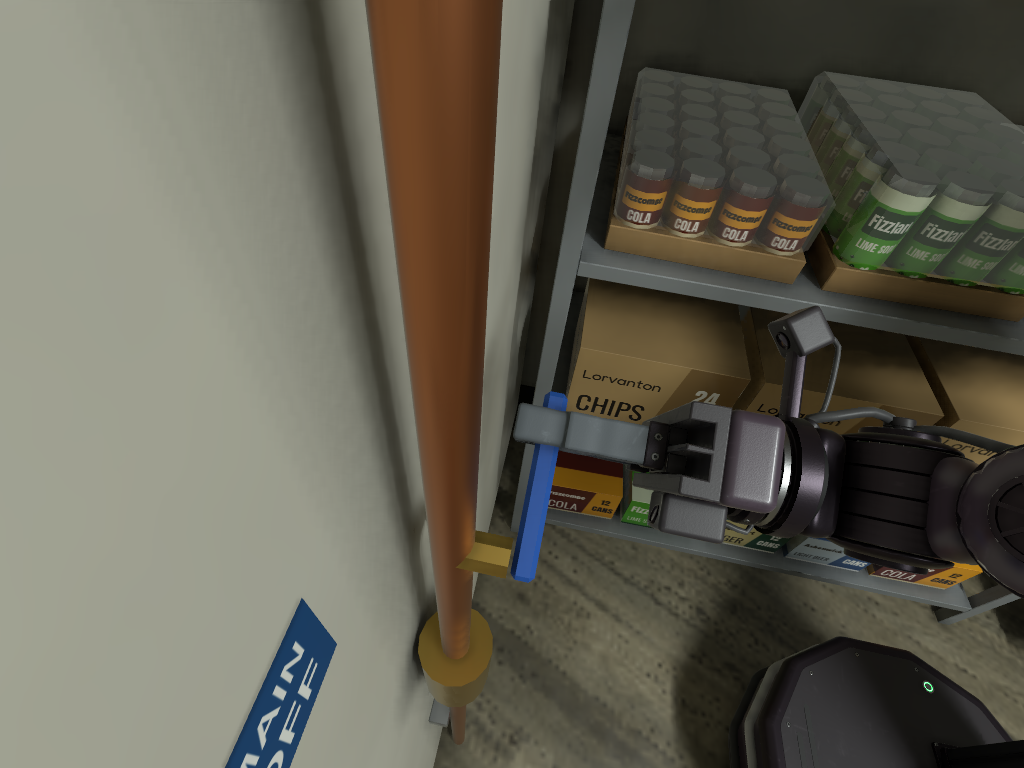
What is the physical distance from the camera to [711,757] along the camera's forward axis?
1099mm

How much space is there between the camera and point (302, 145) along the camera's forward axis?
13.0 centimetres

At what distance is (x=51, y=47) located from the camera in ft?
0.221

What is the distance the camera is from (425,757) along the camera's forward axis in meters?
0.827

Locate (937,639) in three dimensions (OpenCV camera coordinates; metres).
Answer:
(1.116, 0.670, 1.302)

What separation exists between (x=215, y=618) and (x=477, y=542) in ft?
0.530

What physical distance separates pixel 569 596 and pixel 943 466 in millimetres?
1170

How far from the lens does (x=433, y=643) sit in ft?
1.521

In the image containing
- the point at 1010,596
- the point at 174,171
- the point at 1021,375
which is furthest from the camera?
the point at 1010,596

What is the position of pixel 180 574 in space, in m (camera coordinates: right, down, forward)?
(-0.077, 0.044, 0.115)

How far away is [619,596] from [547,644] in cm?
23.0

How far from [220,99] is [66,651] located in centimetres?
10.7

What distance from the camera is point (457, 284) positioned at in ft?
0.428

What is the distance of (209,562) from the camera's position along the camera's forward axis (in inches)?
4.94

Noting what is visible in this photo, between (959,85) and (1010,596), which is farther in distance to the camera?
(1010,596)

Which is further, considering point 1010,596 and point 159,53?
point 1010,596

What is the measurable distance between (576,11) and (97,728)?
1.069 meters

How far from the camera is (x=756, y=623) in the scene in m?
1.292

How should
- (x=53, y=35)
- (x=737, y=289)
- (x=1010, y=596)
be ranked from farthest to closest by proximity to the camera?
(x=1010, y=596) → (x=737, y=289) → (x=53, y=35)

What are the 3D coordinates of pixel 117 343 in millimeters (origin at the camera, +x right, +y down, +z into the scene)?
(-69, -7, 86)

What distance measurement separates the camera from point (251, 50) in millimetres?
105

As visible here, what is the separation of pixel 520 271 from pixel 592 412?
33.6cm

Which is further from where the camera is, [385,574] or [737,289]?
[737,289]
